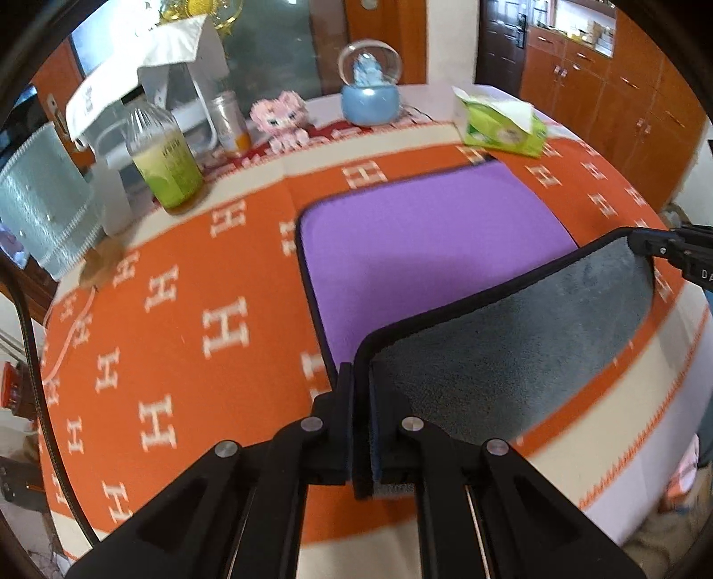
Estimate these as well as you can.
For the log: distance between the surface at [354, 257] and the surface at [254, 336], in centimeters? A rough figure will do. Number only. 11
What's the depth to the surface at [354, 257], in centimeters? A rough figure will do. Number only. 24
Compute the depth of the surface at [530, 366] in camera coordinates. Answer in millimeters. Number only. 148
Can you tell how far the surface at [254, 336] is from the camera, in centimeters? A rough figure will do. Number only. 22
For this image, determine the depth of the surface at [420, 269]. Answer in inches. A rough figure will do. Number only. 9
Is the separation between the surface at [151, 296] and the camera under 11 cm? No.
